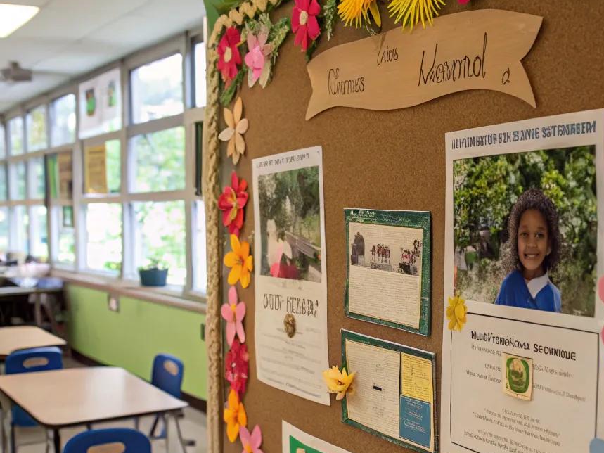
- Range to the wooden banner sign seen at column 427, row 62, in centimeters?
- roughly 119.0 cm
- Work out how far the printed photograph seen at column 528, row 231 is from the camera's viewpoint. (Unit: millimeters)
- roughly 1062 mm
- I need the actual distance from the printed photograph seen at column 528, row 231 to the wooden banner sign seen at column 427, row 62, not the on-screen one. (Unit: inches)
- roughly 11.2 in
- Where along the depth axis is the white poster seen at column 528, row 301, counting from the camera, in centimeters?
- roughly 106.5 cm
